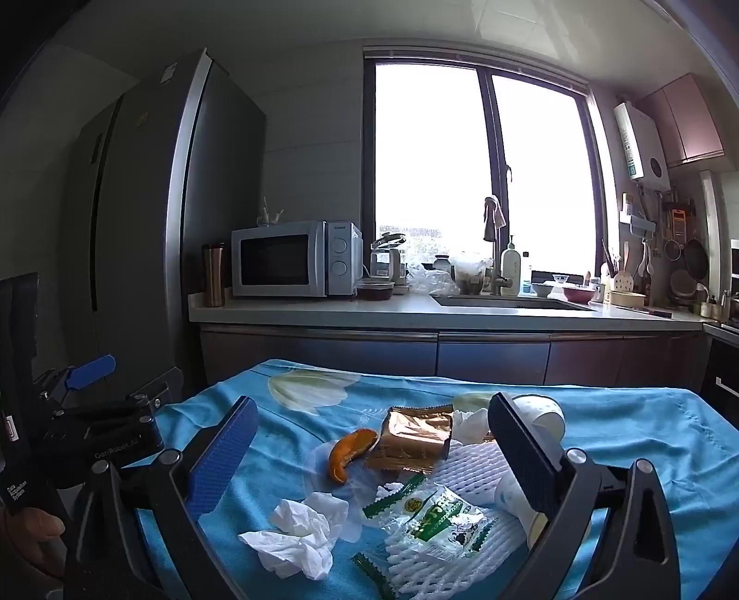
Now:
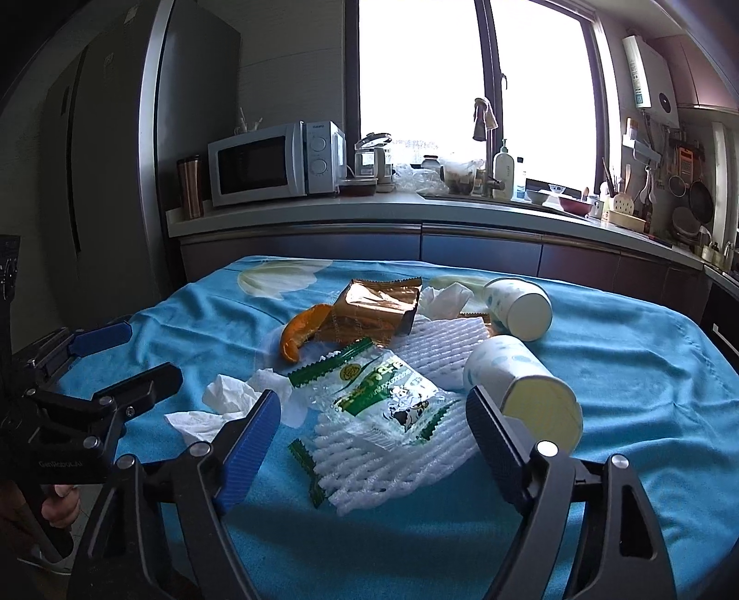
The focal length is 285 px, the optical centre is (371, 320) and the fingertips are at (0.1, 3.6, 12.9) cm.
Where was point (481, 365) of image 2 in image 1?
[513, 490]
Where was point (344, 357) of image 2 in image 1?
[404, 491]
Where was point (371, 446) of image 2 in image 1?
[433, 559]
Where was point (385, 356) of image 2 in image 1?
[441, 490]
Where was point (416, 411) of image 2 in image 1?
[470, 532]
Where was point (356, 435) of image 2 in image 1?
[420, 551]
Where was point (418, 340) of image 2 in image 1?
[454, 464]
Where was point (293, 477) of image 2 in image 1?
[360, 583]
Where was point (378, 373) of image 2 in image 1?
[438, 506]
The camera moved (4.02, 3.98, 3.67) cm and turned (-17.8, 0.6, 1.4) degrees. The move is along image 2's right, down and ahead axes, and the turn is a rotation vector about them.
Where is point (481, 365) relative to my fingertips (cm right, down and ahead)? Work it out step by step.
In image 1: (513, 490)
Lens distortion: too large to triangulate
Depth by eye ≈ 15.5 cm
Right of the camera ≈ 6.4 cm
Down from the camera ≈ 2.6 cm
From the fingertips = (right, down, depth) − fingertips = (6.4, 2.6, 15.5) − (0.1, 3.6, 12.9) = (6.3, -1.0, 2.6) cm
Between the fingers? no
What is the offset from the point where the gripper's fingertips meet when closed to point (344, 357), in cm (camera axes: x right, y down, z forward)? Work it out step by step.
In image 1: (404, 491)
Lens distortion: too large to triangulate
Depth by eye ≈ 16.1 cm
Right of the camera = (x − centre x) × depth / focal length = (344 − 371) × 16.1 / 285 = -1.5 cm
Down from the camera = (y − centre y) × depth / focal length = (357 − 320) × 16.1 / 285 = 2.1 cm
From the fingertips = (right, down, depth) − fingertips = (-1.5, 2.1, 16.1) − (0.1, 3.6, 12.9) = (-1.6, -1.5, 3.2) cm
Between the fingers? no
